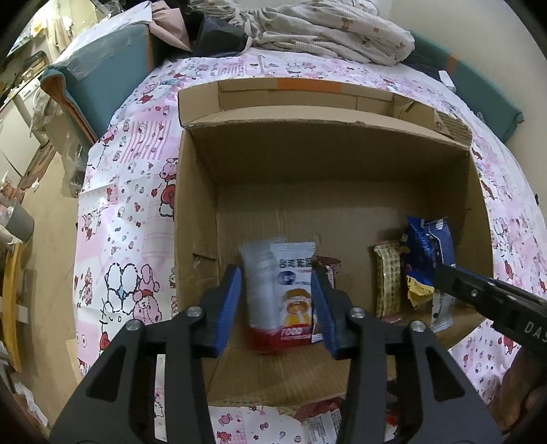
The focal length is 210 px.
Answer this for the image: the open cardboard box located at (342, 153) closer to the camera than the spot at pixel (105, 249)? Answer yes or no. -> yes
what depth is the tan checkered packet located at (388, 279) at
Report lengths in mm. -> 197 millimetres
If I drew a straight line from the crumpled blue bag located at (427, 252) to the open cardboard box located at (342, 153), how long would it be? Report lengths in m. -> 0.140 metres
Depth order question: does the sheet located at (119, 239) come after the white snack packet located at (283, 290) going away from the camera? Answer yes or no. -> yes
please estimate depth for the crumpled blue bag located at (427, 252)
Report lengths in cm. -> 18.0 centimetres
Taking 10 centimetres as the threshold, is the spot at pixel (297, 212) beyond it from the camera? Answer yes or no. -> yes
